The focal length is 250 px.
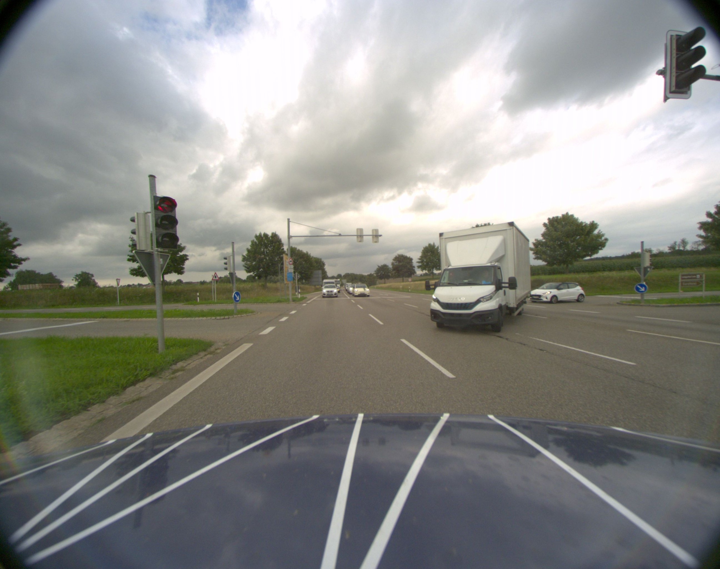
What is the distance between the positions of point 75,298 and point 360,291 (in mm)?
29915

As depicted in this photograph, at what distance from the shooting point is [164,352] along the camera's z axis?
19.2 feet

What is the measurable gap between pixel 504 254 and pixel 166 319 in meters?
14.9

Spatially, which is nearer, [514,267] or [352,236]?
[514,267]

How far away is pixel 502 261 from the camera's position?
906 centimetres

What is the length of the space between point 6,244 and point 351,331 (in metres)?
40.0

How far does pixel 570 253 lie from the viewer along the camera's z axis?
36483 millimetres

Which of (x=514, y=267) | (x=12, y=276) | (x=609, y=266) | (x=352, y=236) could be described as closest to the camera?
(x=514, y=267)

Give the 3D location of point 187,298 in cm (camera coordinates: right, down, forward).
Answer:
(-2183, 141, 3181)

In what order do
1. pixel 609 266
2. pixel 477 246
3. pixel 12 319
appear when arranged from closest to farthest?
pixel 477 246, pixel 12 319, pixel 609 266

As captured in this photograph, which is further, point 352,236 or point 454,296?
point 352,236

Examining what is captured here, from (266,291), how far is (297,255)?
1990 cm

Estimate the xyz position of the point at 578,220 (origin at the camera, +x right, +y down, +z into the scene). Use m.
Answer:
(30.72, -9.43, 35.79)

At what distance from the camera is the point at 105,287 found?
2983 centimetres

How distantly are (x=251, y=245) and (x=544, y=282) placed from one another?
44.8m

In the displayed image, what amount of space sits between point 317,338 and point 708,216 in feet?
171

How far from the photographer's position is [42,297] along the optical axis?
26.0m

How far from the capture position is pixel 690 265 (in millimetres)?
39099

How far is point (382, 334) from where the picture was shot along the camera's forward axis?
326 inches

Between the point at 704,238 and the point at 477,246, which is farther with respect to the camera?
the point at 704,238

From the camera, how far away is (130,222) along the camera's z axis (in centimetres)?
534

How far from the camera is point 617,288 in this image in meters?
26.9

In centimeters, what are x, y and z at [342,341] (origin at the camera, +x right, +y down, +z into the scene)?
(-56, 158, 739)
